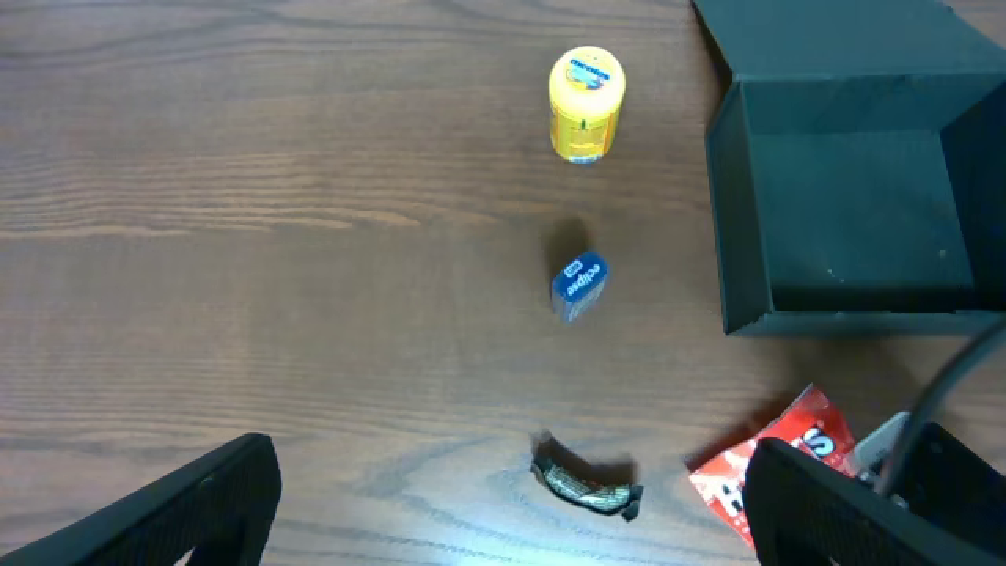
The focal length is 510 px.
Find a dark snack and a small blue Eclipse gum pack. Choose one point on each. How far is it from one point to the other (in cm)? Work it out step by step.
Dark snack: at (609, 500), depth ≈ 35.3 cm
Small blue Eclipse gum pack: at (577, 285), depth ≈ 34.8 cm
Offset across the image ≈ 15.1 cm
Depth offset = 35.3 - 34.8 = 0.5 cm
Distance = √(offset across the image² + depth offset²) = √(15.1² + 0.5²) = 15.1 cm
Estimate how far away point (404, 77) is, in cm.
49.8
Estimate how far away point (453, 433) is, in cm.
40.4
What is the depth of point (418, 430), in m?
0.406
